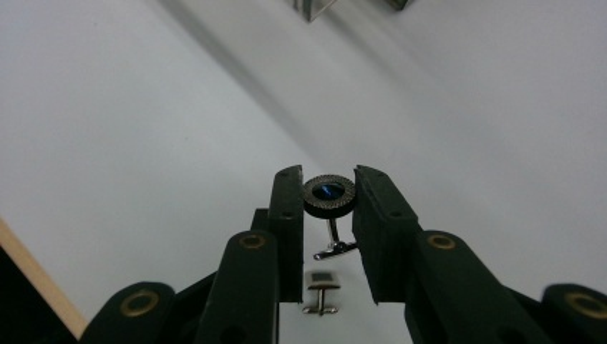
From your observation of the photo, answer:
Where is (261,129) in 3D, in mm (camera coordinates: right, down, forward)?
(-23, -23, 175)

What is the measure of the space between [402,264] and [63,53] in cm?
21.0

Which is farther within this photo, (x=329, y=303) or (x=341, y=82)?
(x=341, y=82)

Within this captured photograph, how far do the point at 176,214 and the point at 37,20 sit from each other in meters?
0.140

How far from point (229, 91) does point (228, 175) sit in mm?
49

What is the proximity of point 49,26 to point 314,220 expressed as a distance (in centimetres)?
18.8

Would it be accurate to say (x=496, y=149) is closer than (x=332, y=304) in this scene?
No

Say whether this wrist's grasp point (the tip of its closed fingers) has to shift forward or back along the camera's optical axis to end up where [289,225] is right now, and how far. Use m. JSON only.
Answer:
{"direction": "back", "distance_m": 0.036}

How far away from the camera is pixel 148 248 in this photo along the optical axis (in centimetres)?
15.9

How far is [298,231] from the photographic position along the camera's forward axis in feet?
0.252

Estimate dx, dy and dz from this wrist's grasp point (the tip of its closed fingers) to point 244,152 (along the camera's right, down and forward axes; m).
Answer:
(-0.041, -0.017, 0.059)

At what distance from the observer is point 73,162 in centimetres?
16.5

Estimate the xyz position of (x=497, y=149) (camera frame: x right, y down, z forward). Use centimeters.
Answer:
(11.3, -1.3, 18.0)

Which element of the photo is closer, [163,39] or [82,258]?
[82,258]

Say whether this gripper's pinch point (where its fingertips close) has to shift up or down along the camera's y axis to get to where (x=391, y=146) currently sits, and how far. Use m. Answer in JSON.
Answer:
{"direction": "up", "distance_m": 0.021}

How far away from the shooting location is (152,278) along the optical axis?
157 millimetres

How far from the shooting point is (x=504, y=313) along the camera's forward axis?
5.1cm

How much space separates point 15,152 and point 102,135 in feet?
0.147

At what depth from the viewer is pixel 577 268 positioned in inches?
6.71

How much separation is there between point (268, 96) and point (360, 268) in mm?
107

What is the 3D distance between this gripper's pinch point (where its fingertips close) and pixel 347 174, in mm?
62

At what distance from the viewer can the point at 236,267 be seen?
63mm

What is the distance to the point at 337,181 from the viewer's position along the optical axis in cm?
10.9

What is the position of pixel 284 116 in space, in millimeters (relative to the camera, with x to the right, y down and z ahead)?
(-11, -31, 177)

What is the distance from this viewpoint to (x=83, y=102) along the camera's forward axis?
0.171 m
